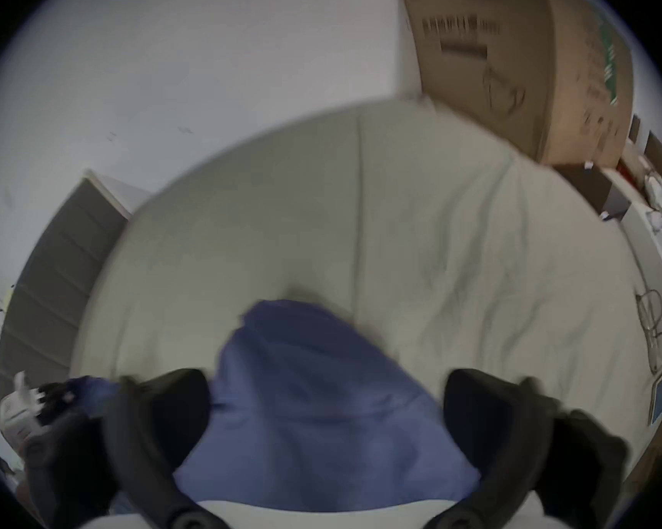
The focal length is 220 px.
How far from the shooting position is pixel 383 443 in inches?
5.72

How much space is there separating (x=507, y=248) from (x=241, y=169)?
0.611 meters

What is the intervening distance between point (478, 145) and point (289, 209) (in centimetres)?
40.2

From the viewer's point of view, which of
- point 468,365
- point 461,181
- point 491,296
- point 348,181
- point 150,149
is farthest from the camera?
point 150,149

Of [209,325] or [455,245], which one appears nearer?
[455,245]

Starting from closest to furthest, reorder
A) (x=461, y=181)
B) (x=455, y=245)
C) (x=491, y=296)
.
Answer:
(x=491, y=296) < (x=455, y=245) < (x=461, y=181)

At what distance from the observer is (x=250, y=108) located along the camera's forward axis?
62.8 cm

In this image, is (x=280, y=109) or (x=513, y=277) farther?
(x=280, y=109)

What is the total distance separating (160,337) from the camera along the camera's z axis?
0.905 ft

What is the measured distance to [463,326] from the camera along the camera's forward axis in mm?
182

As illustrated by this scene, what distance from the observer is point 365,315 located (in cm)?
21.6

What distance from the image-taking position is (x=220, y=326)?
0.255m

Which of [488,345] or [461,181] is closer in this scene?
[488,345]

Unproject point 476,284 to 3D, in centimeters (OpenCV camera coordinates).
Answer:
(15.6, 2.0, 20.1)

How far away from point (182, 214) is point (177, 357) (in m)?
0.414

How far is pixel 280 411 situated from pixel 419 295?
0.179m

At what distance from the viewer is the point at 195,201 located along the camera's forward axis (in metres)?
0.518

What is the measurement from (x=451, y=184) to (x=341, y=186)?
0.177 m

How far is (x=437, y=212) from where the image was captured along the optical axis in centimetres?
26.8

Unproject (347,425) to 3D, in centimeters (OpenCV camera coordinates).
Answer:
(1.6, 14.3, 16.0)

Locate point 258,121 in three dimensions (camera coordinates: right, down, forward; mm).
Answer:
(-266, -537, 678)

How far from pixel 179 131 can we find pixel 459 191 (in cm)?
94.5

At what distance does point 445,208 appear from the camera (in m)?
0.268
